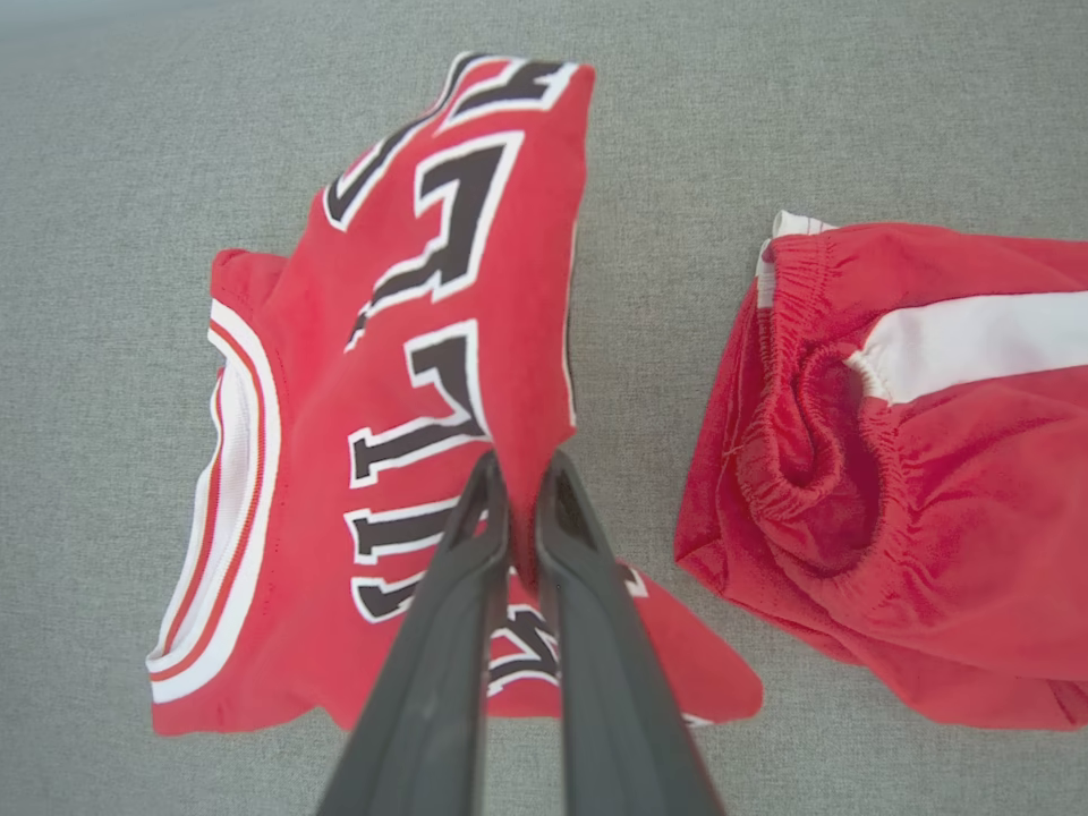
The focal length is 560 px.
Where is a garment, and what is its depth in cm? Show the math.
Location: (923, 472)
Endpoints: (900, 697), (949, 230)
Span in the image = √((949 − 900)² + (697 − 230)²) = 470 px
Actual span ≈ 16.1 cm
Distance from the camera = focal length × actual span / span in the image = 560 × 16.1 / 470 = 19.2 cm
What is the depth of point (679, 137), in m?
0.241
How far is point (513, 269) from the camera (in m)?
0.090
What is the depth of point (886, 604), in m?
0.168
